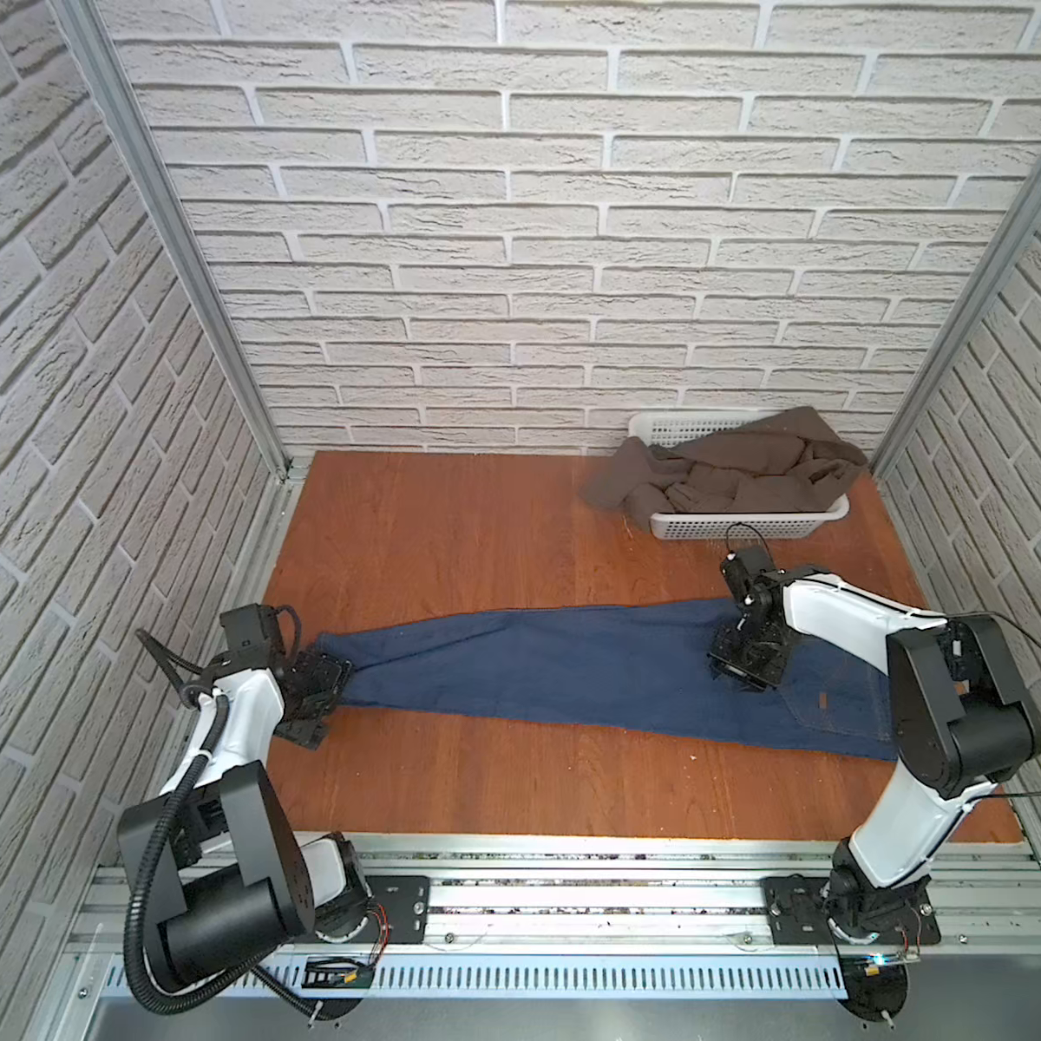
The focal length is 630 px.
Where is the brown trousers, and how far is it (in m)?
(791, 457), 1.151 m
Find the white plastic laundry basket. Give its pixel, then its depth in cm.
(661, 429), 120.3 cm
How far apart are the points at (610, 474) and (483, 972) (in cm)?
75.8
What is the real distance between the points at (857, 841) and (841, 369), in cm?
80.4
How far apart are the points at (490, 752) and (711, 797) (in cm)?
30.8
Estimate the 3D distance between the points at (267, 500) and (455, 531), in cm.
39.9
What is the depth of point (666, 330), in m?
1.071
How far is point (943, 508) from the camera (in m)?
1.097
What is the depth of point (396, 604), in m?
1.036
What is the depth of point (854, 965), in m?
0.729
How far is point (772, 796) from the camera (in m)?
0.851
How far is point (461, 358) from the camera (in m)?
1.109
